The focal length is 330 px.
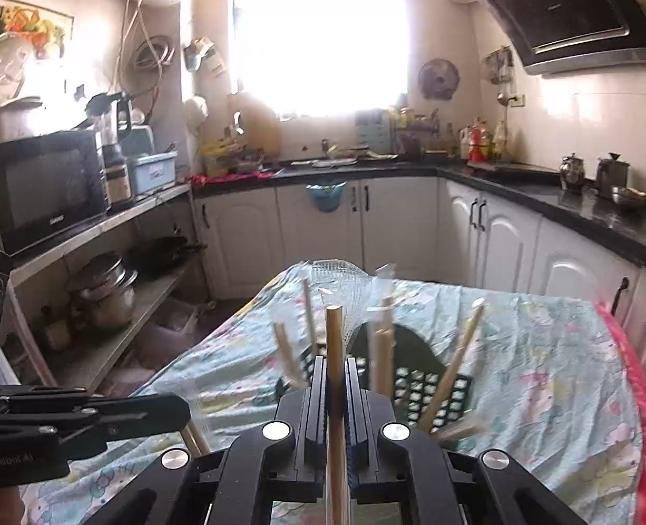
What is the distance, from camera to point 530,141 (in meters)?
1.421

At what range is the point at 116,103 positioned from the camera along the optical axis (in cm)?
87.9

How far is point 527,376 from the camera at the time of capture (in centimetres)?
38.3

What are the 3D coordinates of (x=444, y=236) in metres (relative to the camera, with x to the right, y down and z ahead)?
(0.621, -0.141, 1.580)

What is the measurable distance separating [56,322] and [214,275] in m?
0.975

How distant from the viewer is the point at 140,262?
1363 millimetres

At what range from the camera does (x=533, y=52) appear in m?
1.064

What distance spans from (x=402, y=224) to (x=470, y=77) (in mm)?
1243

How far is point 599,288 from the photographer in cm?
54.0

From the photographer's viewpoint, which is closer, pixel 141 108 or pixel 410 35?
pixel 141 108

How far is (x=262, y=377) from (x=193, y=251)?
1.211m

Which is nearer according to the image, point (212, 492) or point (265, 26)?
point (212, 492)

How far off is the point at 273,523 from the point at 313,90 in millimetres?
2185

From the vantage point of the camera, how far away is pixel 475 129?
5.337 feet

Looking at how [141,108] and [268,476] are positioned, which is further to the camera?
[141,108]

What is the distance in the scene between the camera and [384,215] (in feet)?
5.261

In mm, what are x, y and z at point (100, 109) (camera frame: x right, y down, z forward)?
(-774, -549, 836)

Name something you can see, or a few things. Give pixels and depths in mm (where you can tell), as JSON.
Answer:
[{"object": "basket", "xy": [421, 386], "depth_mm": 287}, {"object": "microwave", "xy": [48, 189]}]
